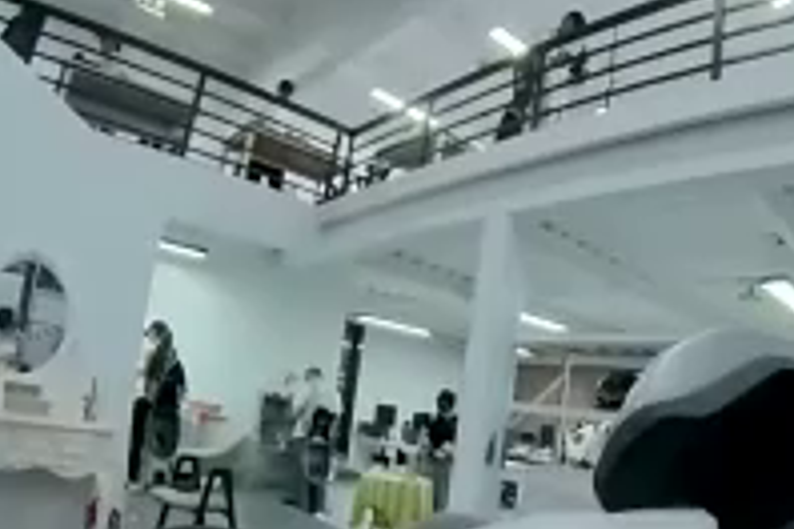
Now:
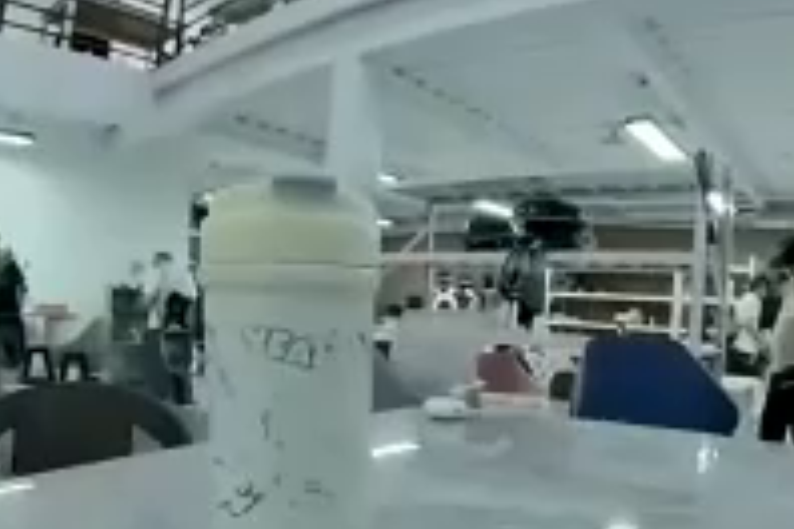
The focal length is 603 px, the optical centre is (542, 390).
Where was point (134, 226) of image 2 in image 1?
[292, 342]
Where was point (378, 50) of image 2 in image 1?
[527, 209]
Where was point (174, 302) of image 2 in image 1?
[320, 416]
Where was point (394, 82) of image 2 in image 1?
[542, 234]
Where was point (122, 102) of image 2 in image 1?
[289, 229]
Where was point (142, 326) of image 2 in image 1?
[288, 433]
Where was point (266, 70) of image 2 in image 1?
[424, 217]
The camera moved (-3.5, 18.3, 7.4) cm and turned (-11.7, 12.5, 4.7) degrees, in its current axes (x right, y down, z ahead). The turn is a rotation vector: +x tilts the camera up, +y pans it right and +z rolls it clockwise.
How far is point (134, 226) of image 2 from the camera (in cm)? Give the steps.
In image 1: (292, 342)
Lens distortion: too large to triangulate
Depth ~ 493.5 cm
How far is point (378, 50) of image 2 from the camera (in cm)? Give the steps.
In image 1: (527, 209)
Lens distortion: too large to triangulate
Depth ~ 327.2 cm
